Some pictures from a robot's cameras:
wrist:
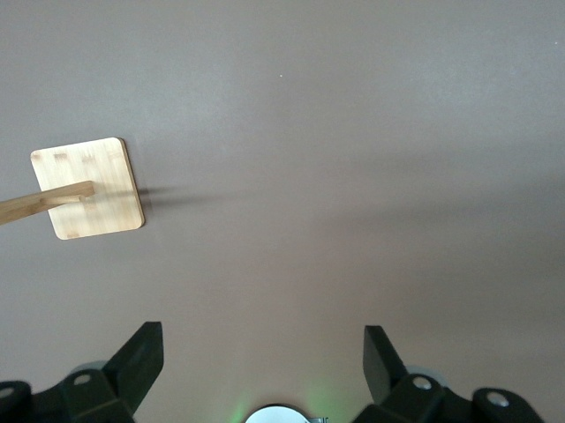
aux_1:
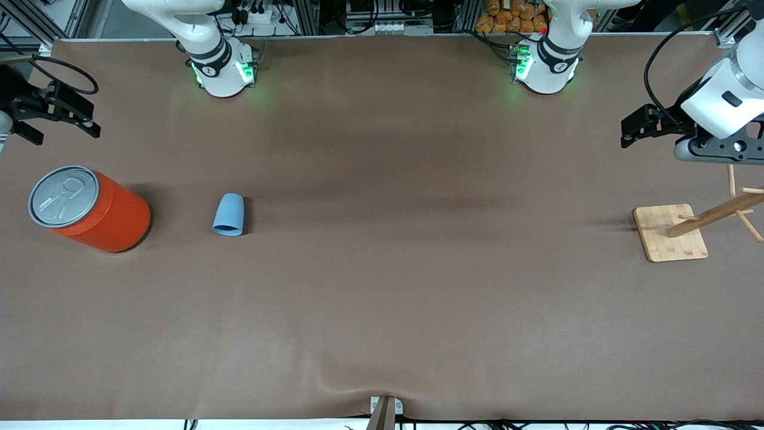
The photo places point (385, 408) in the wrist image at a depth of 8.8 centimeters.
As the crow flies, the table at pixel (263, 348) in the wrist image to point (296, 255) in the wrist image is 20.7 centimeters.
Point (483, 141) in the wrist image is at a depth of 57.2 centimeters.
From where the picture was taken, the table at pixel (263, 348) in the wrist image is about 67.5 centimeters away.
